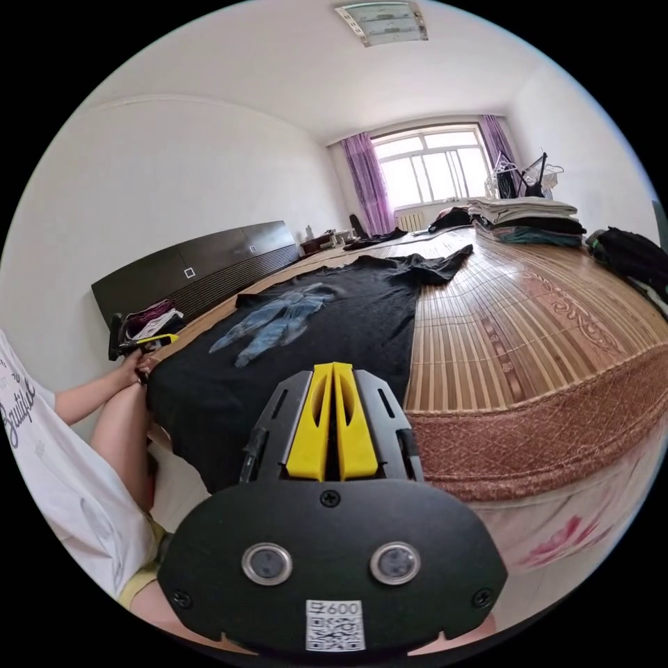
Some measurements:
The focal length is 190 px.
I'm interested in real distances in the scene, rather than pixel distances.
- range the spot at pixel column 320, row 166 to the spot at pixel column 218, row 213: 10.1 feet
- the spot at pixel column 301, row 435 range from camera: 0.2 feet
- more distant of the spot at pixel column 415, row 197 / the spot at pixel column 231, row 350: the spot at pixel column 415, row 197
